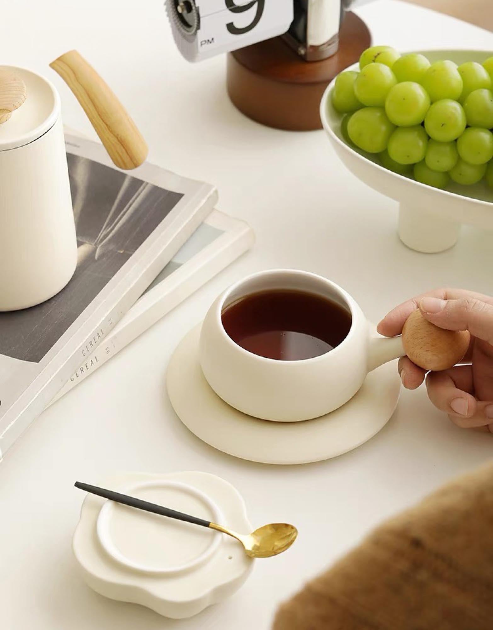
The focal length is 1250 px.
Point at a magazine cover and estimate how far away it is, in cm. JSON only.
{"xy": [172, 285], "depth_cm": 92.2}
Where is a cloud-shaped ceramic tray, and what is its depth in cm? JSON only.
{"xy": [163, 543], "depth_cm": 73.3}
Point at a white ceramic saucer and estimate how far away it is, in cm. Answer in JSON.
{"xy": [276, 433], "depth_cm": 81.0}
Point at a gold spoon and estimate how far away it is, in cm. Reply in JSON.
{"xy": [250, 542], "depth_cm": 73.3}
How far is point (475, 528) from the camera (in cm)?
50.7
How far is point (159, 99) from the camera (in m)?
1.16
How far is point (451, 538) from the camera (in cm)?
51.0
